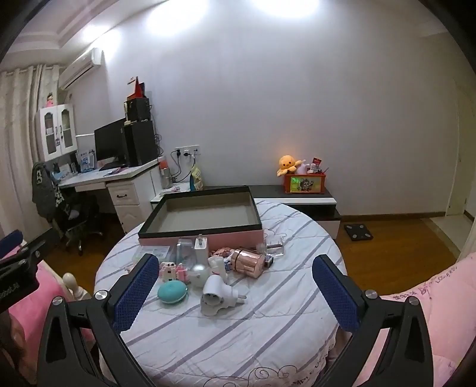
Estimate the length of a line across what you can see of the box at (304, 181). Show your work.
Real size: about 14.4 cm
Edges: (304, 174), (304, 193)
Size in pixels = 193 - 174 = 19 px
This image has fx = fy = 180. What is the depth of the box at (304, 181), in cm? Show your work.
Depth = focal length * real size / size in pixels = 180 * 14.4 / 19 = 136.4 cm
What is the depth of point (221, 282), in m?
0.26
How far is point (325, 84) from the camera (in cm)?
114.2
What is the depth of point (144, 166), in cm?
131.8
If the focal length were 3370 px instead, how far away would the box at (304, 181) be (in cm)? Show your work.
Depth = focal length * real size / size in pixels = 3370 * 14.4 / 19 = 2554.1 cm
